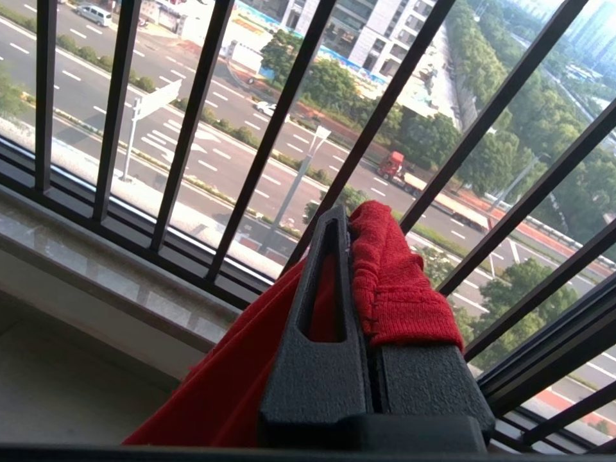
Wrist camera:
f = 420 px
Depth-wise, which is further back, the spot at [400, 131] or the spot at [317, 206]?
Answer: the spot at [317, 206]
Quick check: how far is the spot at [177, 105] from the spot at [400, 131]?
Answer: ~15 inches
Compare the depth of the spot at [498, 253] and the spot at [391, 107]. Which is farther?
Answer: the spot at [498, 253]
